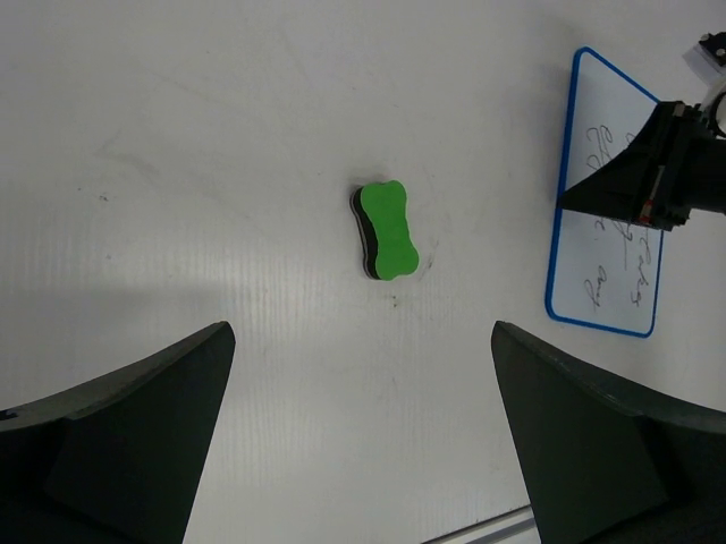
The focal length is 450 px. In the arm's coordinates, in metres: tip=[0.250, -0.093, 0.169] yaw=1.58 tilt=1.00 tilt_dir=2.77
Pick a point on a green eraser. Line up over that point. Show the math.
Green eraser: at (386, 230)
Where the gripper would land: (238, 307)
Error right in the image ≈ 0.102 m
Error up in the image ≈ 0.054 m
Image right, in the arm's axes = (cos(yaw), sin(yaw)) = (cos(1.58), sin(1.58)) = (-0.009, 1.000)
Image up, in the arm's axes = (-sin(yaw), cos(yaw)) = (-1.000, -0.009)
Move = error right × image right + error up × image up = 0.102 × (-0.009, 1.000) + 0.054 × (-1.000, -0.009) = (-0.055, 0.102) m
Goal = tip + move = (0.250, -0.093) + (-0.055, 0.102) = (0.195, 0.009) m
Length of the move = √((-0.055)² + 0.102²) = 0.116 m
Lined up before the move (within 0.02 m)? 0.116 ≥ 0.02, so no
